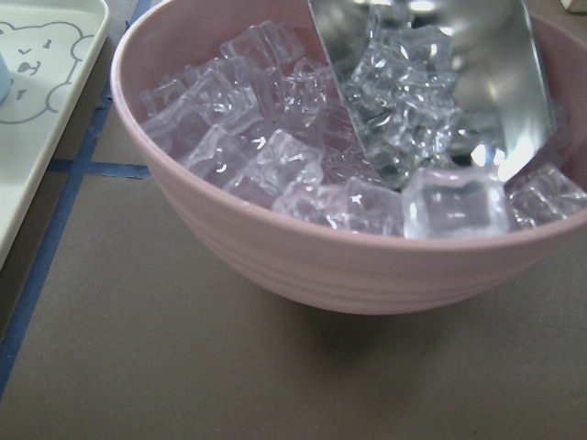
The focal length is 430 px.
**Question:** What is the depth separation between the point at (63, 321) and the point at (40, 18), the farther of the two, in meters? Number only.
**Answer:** 0.111

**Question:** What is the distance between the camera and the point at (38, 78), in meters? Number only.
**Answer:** 0.293

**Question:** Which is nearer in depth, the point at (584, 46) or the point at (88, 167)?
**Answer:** point at (584, 46)

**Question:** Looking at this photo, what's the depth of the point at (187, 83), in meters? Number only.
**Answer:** 0.196

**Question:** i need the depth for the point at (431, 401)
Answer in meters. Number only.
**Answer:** 0.203

